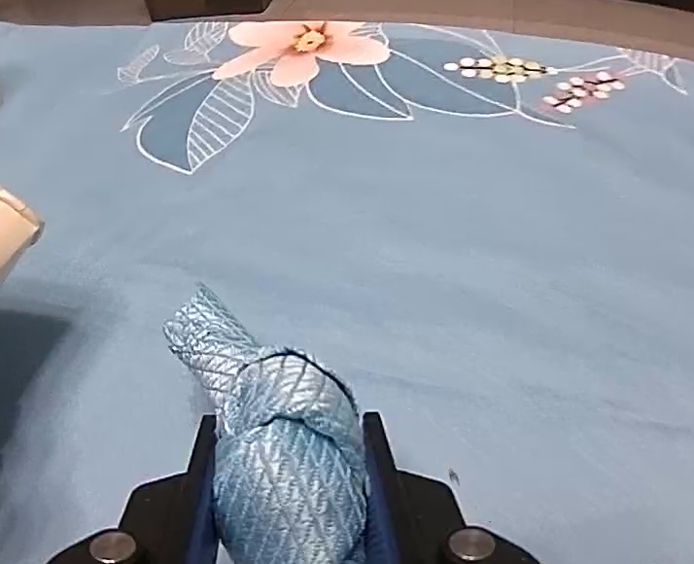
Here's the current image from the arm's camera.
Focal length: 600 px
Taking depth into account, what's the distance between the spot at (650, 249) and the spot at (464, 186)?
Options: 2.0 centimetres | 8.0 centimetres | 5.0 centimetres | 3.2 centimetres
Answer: 8.0 centimetres
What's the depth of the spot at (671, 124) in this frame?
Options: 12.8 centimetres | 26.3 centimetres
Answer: 26.3 centimetres
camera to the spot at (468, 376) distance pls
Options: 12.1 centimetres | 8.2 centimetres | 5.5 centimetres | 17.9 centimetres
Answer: 17.9 centimetres
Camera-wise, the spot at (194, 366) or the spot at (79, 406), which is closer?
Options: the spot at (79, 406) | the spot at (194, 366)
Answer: the spot at (194, 366)
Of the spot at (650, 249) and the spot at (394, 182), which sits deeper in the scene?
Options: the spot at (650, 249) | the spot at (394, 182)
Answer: the spot at (394, 182)
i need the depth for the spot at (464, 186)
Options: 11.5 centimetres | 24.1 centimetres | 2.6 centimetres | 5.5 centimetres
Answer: 24.1 centimetres
